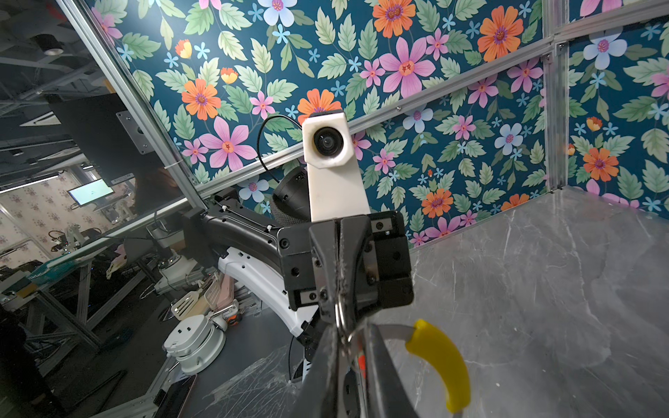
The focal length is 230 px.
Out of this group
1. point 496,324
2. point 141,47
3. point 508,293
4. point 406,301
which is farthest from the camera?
point 141,47

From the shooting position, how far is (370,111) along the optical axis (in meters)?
0.639

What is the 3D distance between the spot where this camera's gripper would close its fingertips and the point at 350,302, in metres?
0.019

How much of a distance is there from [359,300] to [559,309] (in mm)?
489

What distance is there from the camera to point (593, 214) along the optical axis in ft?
1.934

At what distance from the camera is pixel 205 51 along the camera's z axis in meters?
0.549

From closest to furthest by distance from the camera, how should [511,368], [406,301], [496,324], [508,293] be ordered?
[406,301] → [511,368] → [496,324] → [508,293]

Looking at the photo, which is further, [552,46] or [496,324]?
[552,46]

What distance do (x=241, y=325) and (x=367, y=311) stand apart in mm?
703

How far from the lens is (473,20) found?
1.944 ft

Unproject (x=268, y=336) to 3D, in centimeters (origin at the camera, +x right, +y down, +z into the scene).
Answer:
(-22.2, 34.1, 63.2)

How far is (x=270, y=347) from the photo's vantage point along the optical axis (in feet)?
1.966

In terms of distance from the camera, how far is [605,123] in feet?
1.896

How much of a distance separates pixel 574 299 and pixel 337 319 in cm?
55.6

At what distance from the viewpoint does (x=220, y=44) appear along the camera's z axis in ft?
1.797

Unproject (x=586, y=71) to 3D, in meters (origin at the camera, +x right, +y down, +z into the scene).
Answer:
(0.584, -0.304, 0.582)

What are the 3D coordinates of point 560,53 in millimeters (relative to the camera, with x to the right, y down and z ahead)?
(550, -365, 616)

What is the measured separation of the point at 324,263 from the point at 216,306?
82.6 cm

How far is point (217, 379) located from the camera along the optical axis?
573 mm

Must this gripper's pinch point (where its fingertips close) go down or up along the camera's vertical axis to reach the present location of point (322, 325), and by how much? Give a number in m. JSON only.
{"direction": "down", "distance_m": 0.158}

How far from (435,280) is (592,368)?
0.953 feet

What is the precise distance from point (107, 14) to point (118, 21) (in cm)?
2.0

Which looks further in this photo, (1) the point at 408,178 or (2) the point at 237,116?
(1) the point at 408,178

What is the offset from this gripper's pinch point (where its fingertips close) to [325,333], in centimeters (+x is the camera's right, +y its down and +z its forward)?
(-0.8, -0.5, -0.9)

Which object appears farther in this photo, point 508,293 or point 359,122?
point 359,122

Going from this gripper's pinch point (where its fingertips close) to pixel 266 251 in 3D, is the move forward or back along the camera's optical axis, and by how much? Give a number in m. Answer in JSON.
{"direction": "forward", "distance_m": 0.235}

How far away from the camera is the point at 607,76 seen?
0.542 m
